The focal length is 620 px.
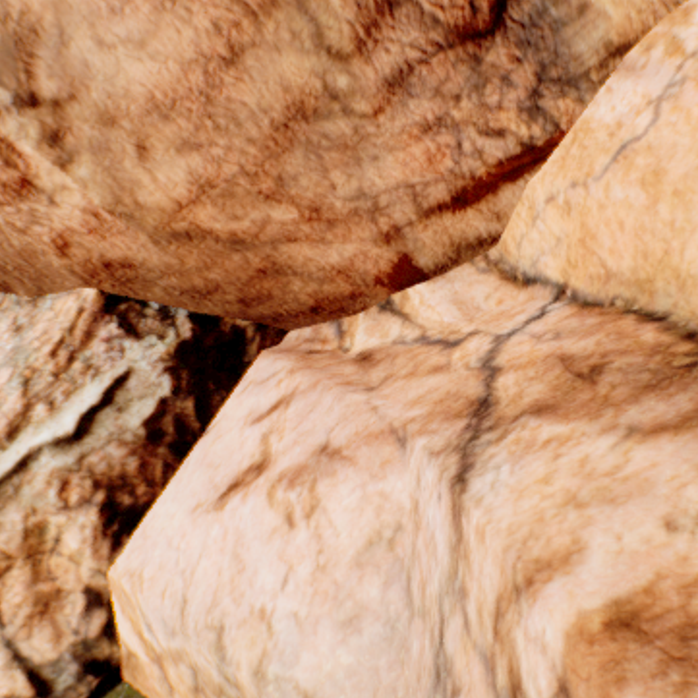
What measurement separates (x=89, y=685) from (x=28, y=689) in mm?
542

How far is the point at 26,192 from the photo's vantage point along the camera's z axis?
21.3 feet

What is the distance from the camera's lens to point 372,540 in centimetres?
486

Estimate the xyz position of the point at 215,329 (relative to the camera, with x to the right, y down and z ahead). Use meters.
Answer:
(-1.56, -0.26, 7.89)

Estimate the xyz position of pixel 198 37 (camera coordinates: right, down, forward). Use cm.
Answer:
(-125, -267, 543)

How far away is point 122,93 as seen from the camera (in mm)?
5767

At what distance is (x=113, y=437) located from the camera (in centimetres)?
711

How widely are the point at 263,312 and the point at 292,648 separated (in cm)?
413

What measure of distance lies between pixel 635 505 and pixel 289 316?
5651 millimetres

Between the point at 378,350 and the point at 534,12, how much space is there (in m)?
3.82

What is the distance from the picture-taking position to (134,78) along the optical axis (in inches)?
223

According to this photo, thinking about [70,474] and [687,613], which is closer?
[687,613]

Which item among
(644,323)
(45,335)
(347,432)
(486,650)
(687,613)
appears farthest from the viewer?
(45,335)

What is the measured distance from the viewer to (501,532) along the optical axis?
10.6 ft

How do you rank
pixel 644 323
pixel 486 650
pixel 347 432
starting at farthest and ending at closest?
1. pixel 347 432
2. pixel 644 323
3. pixel 486 650

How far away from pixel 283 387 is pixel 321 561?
95.6 inches

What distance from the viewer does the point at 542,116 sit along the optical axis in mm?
6008

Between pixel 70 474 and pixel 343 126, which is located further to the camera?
pixel 70 474

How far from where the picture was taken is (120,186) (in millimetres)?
6343

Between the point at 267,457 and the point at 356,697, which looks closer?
the point at 356,697

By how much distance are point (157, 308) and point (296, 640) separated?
14.3ft

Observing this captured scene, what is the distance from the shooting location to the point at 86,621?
22.9 feet

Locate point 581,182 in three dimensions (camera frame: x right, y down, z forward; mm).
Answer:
(2229, -1600, 5586)
